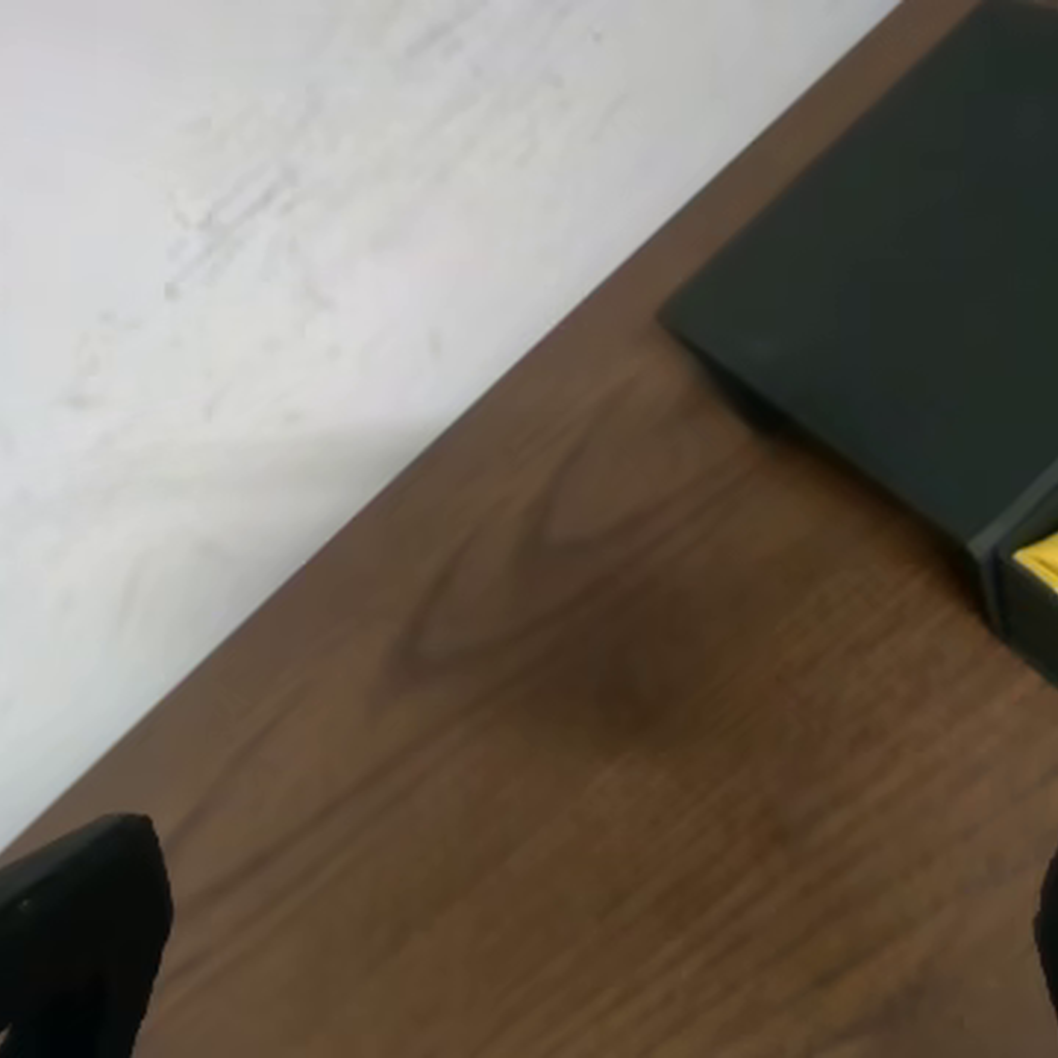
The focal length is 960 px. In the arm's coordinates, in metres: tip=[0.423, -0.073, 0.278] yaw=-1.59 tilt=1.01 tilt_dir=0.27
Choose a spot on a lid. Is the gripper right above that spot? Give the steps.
Lid: at (977, 277)
Going straight down, the gripper lands at: (927, 987)
Offset right in the picture ≈ 0.061 m
Offset up in the picture ≈ 0.222 m
Picture right, in the arm's axes = (cos(yaw), sin(yaw)) = (cos(-1.59), sin(-1.59)) = (-0.019, -1.000)
Picture up, in the arm's axes = (-sin(yaw), cos(yaw)) = (1.000, -0.019)
Move = offset right * picture right + offset up * picture up = 0.061 * (-0.019, -1.000) + 0.222 * (1.000, -0.019) = (0.221, -0.065) m
Target = tip + move = (0.423, -0.073) + (0.221, -0.065) = (0.644, -0.138) m
Distance to move = sqrt(0.221^2 + (-0.065)^2) = 0.230 m
Lined up (within 0.02 m)? 0.230 >= 0.02, so no
